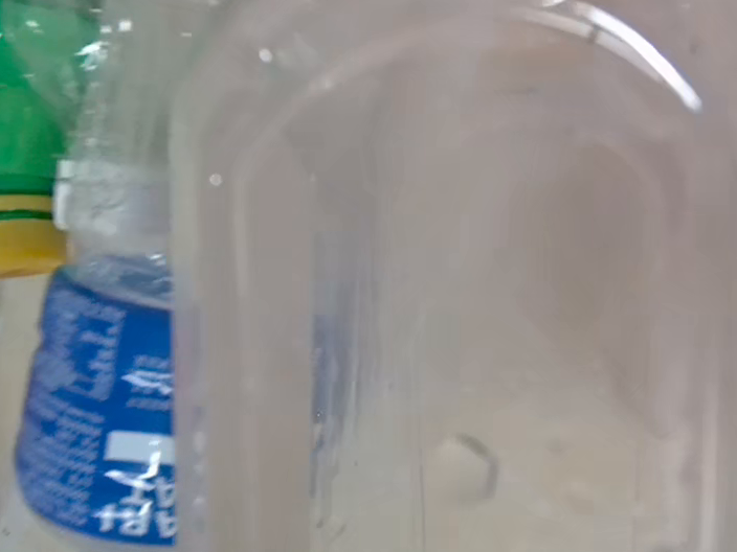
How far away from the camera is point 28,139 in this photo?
22.1 centimetres

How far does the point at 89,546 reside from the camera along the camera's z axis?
0.163 metres

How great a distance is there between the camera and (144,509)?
0.510 feet

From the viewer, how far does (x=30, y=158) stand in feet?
0.730

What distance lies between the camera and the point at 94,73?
0.675ft

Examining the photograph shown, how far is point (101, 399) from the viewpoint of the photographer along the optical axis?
0.155m

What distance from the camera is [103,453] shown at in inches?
6.10

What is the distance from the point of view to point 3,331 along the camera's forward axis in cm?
28.0

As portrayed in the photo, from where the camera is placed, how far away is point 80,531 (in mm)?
159
